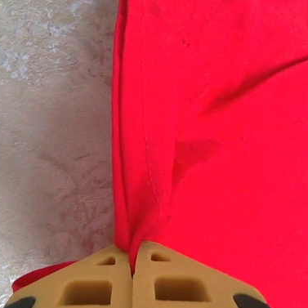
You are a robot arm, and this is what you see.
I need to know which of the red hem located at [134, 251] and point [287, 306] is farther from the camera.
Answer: point [287, 306]
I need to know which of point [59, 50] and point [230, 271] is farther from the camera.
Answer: point [230, 271]
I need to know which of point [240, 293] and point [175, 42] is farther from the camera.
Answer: point [175, 42]
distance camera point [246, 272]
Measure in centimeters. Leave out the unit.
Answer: 22.9
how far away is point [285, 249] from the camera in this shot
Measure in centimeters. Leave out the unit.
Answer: 24.5
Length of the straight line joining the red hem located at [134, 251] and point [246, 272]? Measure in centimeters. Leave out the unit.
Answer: 16.9
